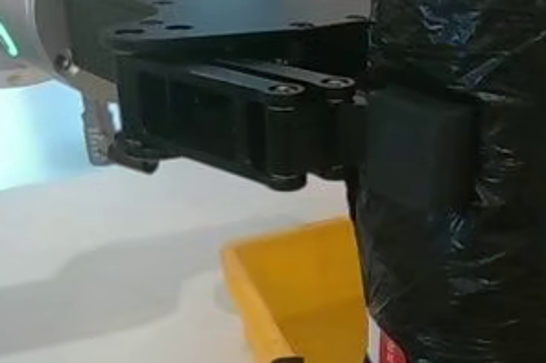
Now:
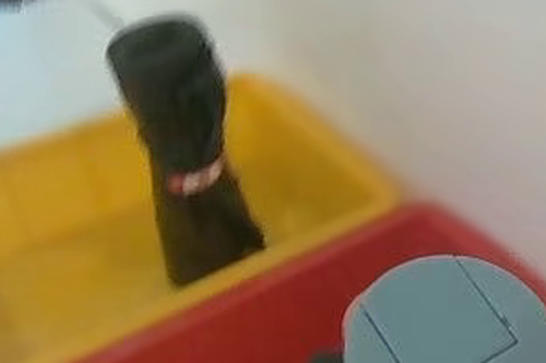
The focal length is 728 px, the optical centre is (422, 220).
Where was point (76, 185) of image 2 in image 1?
hidden
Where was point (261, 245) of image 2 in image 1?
hidden
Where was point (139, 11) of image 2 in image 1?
hidden
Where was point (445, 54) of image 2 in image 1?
out of view
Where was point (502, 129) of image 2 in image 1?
out of view
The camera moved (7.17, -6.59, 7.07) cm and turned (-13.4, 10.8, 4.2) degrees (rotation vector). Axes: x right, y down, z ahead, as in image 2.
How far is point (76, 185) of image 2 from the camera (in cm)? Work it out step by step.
Match in image 1: hidden, so can't triangulate
Depth by eye ~ 44.2 cm
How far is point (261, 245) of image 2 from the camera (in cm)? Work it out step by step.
Match in image 1: hidden, so can't triangulate
Depth by eye ~ 41.2 cm
